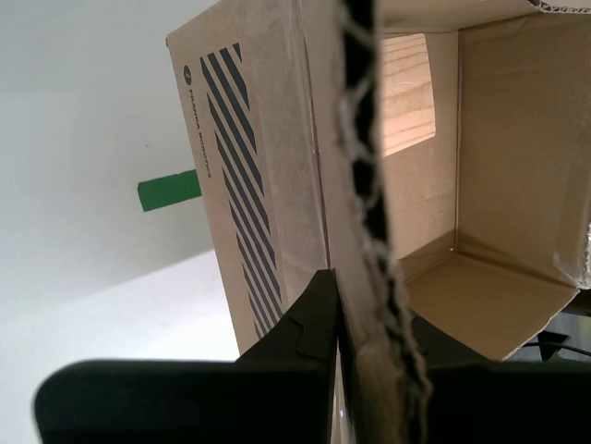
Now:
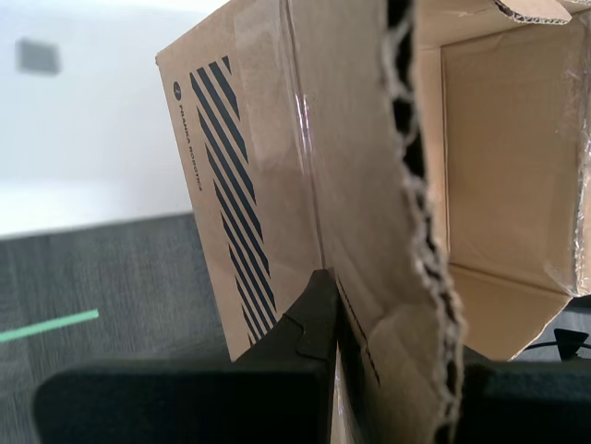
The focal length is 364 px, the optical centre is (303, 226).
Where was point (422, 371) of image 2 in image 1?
on the gripper
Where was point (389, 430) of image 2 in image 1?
on the gripper
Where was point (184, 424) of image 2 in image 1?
on the gripper
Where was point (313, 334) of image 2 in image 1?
on the gripper
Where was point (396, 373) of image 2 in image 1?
on the gripper
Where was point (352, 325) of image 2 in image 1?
on the gripper
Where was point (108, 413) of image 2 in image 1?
on the gripper
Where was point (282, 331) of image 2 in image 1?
on the gripper
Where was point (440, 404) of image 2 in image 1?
on the gripper
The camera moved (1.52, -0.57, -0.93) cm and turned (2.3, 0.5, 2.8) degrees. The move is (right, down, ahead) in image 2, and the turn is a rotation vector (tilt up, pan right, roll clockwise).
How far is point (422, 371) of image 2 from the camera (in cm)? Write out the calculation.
In image 1: it moves with the camera, so can't triangulate
Estimated depth ≈ 5.3 cm
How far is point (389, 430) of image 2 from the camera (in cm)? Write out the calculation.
In image 1: it moves with the camera, so can't triangulate
Estimated depth ≈ 6.5 cm
